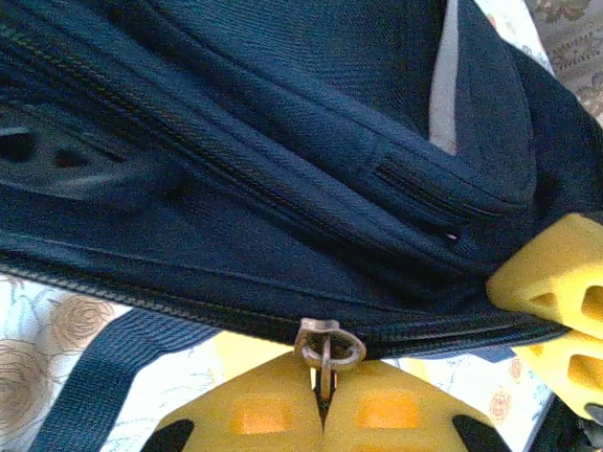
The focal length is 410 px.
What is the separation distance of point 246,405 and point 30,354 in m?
0.161

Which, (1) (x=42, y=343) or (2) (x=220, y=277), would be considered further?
(1) (x=42, y=343)

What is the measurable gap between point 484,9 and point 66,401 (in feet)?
1.610

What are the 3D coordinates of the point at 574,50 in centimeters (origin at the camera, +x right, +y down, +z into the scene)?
(35.7, -23.0, 51.5)

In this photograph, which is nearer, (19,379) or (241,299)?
(241,299)

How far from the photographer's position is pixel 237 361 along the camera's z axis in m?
0.232

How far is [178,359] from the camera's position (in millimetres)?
216

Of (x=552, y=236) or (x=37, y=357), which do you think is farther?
(x=37, y=357)

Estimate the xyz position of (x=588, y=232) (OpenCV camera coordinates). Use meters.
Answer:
(0.081, 0.002, 0.111)

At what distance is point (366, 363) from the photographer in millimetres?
82

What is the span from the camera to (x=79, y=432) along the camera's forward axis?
0.159 m

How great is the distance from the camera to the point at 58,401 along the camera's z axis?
0.160m

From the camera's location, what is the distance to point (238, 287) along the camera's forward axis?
0.085 meters

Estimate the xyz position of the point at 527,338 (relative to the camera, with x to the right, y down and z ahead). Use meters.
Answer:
(0.061, 0.030, 0.108)

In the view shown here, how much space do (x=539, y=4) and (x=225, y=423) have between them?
0.642 m

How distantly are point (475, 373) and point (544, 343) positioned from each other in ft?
0.832

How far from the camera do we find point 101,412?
164mm

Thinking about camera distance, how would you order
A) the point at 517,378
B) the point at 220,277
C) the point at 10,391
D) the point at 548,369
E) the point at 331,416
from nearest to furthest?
the point at 331,416
the point at 220,277
the point at 548,369
the point at 10,391
the point at 517,378

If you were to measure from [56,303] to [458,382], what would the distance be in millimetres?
291

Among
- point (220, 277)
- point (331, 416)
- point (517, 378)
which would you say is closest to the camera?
point (331, 416)

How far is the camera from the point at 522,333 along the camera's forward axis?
10.7cm

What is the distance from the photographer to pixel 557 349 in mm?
114
